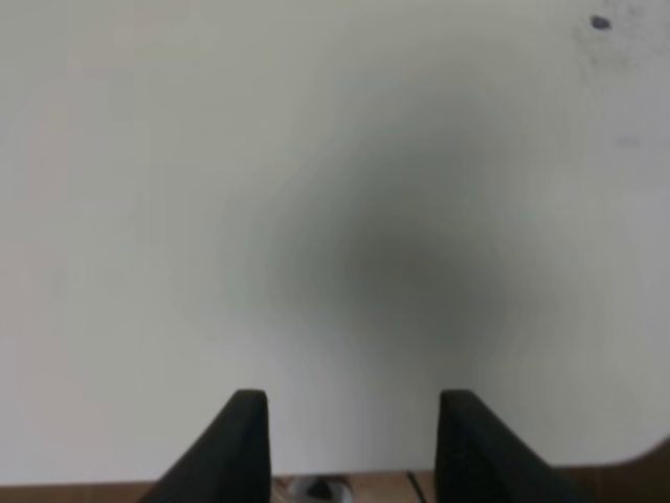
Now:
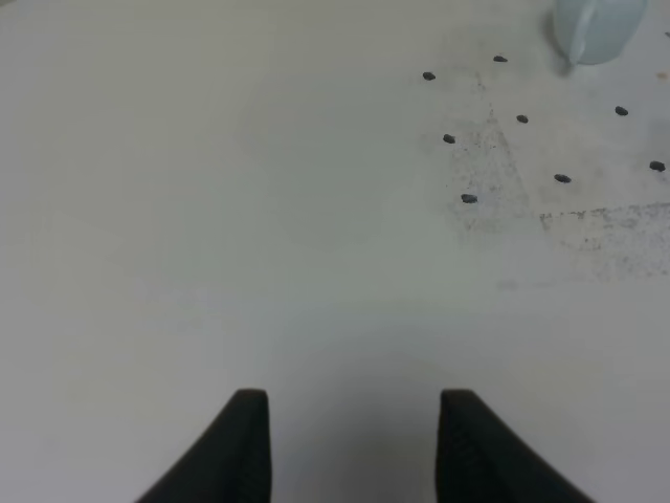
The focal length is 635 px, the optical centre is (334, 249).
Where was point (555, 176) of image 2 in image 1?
out of view
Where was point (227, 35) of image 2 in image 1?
out of view
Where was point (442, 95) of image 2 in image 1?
out of view
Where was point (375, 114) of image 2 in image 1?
out of view
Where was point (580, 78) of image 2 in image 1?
out of view
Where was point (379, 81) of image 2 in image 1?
out of view
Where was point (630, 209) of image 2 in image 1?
out of view
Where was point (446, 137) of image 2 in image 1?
out of view
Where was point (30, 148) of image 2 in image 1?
out of view
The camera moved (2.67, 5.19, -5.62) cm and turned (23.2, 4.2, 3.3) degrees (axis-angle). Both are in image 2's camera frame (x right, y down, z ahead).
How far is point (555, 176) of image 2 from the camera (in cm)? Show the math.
In image 1: out of view, so can't triangulate
Depth ≈ 46.3 cm
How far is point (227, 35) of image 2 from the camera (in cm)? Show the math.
In image 1: out of view, so can't triangulate
Depth ≈ 59.3 cm
